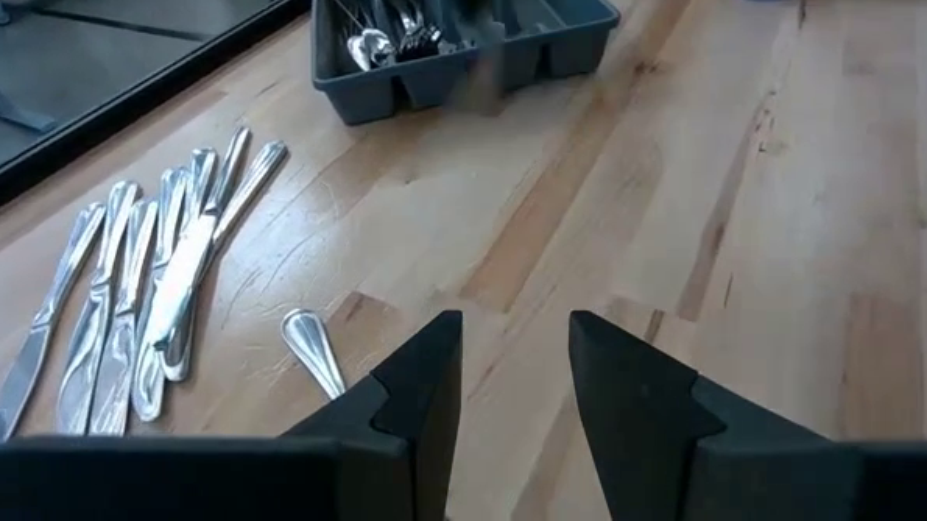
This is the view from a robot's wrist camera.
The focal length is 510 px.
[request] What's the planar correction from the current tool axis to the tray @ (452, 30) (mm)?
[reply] left 29 millimeters, up 83 millimeters
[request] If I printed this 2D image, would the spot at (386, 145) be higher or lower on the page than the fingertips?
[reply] higher
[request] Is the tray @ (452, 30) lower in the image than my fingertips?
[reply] no
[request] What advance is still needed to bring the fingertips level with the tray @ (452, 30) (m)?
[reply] 0.419 meters
